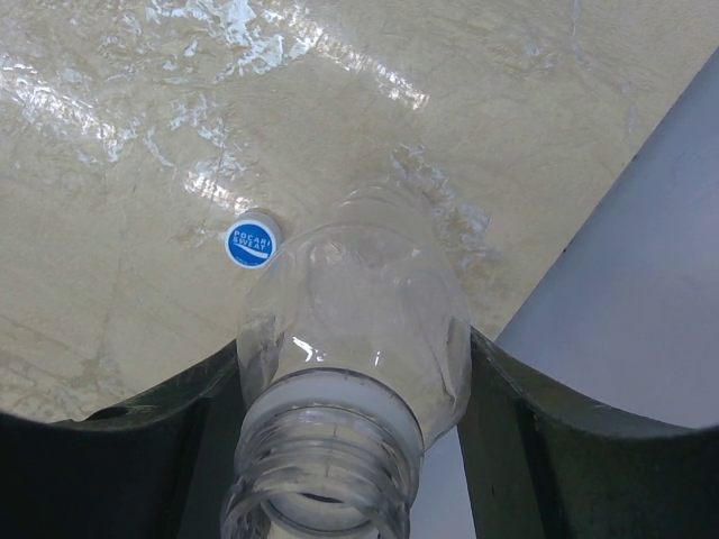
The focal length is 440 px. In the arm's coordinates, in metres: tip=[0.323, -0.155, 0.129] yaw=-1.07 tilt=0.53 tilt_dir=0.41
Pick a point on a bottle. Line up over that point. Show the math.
Bottle: at (353, 339)
Where the gripper would land: (364, 329)
Error right in the image ≈ -0.004 m
Error up in the image ≈ 0.014 m (measured in the arm's xy plane; from this camera angle, the point appears below the landing spot)
Image right, in the arm's axes = (cos(yaw), sin(yaw)) = (cos(-1.07), sin(-1.07)) = (0.480, -0.877)
Image up, in the arm's axes = (-sin(yaw), cos(yaw)) = (0.877, 0.480)
Move = error right · image right + error up · image up = -0.004 · (0.480, -0.877) + 0.014 · (0.877, 0.480) = (0.010, 0.010) m
Target = tip + move = (0.323, -0.155) + (0.010, 0.010) = (0.333, -0.145) m
Distance to move = √(0.010² + 0.010²) = 0.014 m
Lined up to begin with (within 0.02 m)? 0.014 < 0.02, so yes
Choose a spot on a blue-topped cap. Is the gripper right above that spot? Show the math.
Blue-topped cap: at (253, 238)
Where the gripper would land: (364, 329)
Error right in the image ≈ -0.057 m
Error up in the image ≈ 0.004 m
Image right, in the arm's axes = (cos(yaw), sin(yaw)) = (cos(-1.07), sin(-1.07)) = (0.480, -0.877)
Image up, in the arm's axes = (-sin(yaw), cos(yaw)) = (0.877, 0.480)
Move = error right · image right + error up · image up = -0.057 · (0.480, -0.877) + 0.004 · (0.877, 0.480) = (-0.024, 0.052) m
Target = tip + move = (0.323, -0.155) + (-0.024, 0.052) = (0.299, -0.103) m
Distance to move = √((-0.024)² + 0.052²) = 0.057 m
Lined up (within 0.02 m)? 0.057 ≥ 0.02, so no
